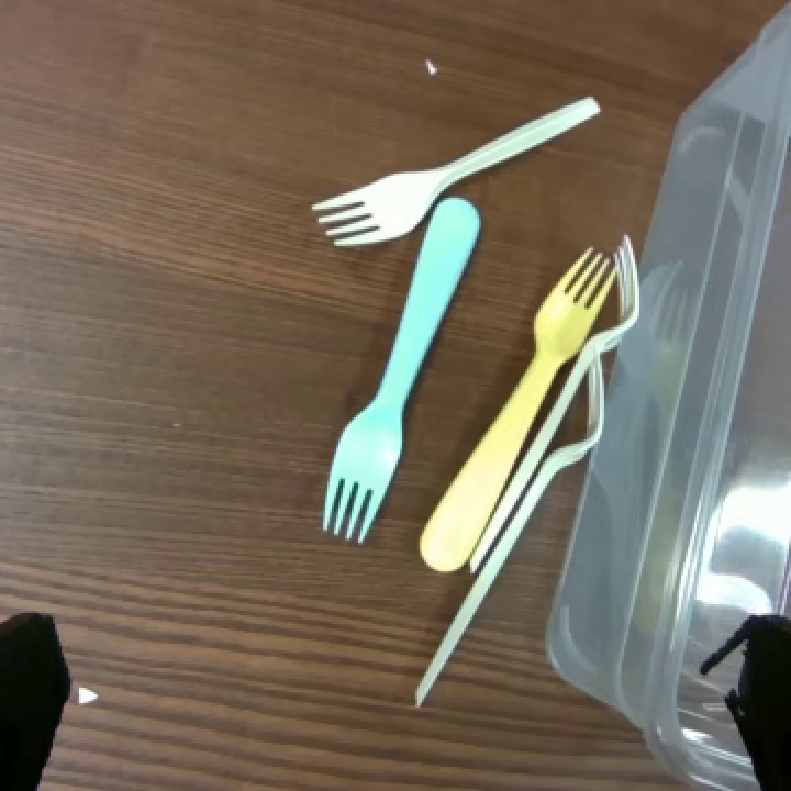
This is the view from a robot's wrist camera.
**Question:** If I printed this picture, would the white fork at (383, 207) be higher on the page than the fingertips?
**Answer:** yes

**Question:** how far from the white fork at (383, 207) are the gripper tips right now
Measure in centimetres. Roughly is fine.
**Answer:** approx. 25 centimetres

